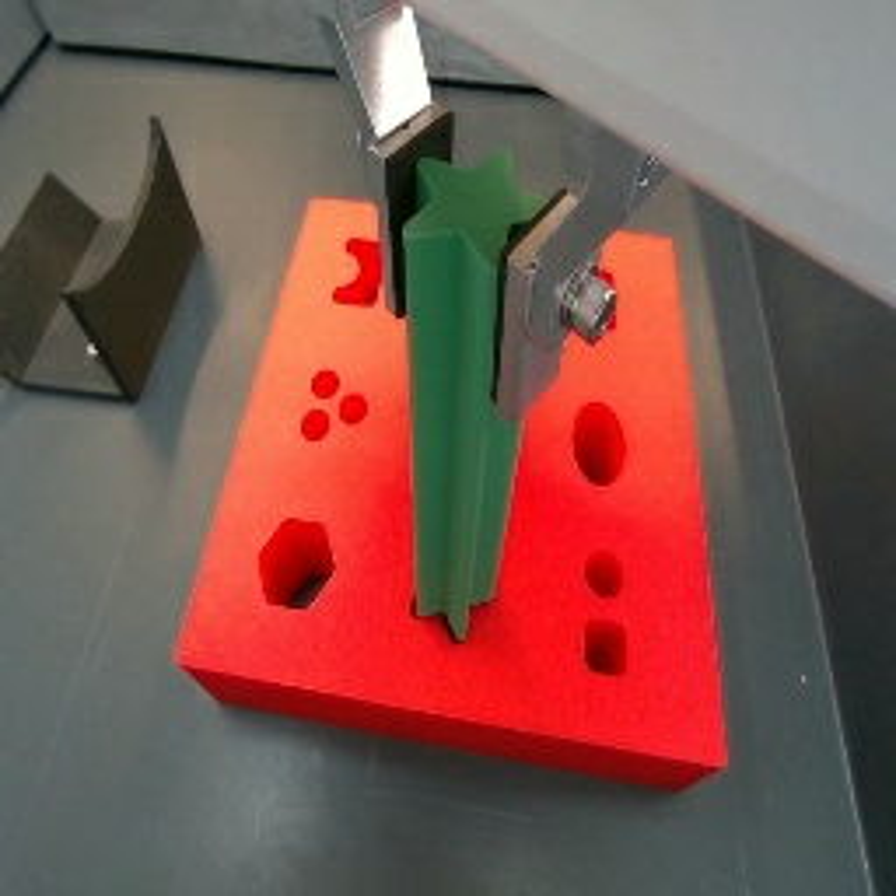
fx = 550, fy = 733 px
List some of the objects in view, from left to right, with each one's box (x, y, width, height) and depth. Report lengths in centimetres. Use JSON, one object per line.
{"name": "black curved bracket", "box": [0, 119, 200, 283], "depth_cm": 29.3}
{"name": "red block with holes", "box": [178, 200, 546, 588], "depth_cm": 25.2}

